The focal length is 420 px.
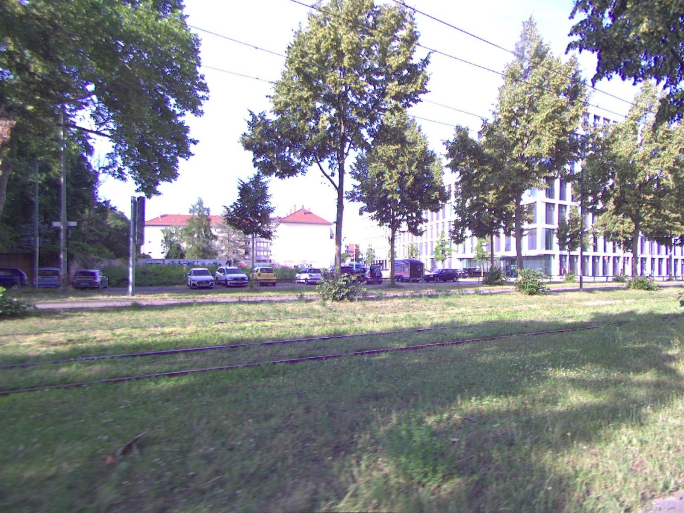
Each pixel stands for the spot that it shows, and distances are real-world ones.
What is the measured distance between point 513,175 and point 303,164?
9886mm

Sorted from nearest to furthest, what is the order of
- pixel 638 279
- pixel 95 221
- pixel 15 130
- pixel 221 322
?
pixel 221 322, pixel 15 130, pixel 638 279, pixel 95 221

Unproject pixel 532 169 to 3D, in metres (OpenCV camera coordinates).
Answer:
(9.88, -4.32, 21.56)

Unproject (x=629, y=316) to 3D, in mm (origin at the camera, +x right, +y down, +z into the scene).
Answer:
(7595, 1507, 10851)

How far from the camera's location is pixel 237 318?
10.1m

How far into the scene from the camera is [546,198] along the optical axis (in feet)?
188

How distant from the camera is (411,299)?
15.2m

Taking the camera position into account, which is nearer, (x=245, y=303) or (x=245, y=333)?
(x=245, y=333)

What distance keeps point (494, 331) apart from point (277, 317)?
503 cm

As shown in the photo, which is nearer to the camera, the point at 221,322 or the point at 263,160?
the point at 221,322

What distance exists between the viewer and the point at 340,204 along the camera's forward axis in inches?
602

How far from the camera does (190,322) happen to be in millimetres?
9398

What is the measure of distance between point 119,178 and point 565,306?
21.9m

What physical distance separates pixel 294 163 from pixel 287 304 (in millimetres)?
4522

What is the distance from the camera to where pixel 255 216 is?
24718 mm

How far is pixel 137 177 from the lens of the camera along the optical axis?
2665cm

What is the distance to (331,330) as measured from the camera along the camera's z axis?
8410mm

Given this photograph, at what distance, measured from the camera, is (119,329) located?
854 cm

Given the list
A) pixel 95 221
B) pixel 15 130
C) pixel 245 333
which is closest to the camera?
pixel 245 333

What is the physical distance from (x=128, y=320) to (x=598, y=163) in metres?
26.0

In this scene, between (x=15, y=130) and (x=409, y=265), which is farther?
(x=409, y=265)

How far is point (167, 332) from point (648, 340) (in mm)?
8563

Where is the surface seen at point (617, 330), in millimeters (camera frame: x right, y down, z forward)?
(5600, 1452, 8374)
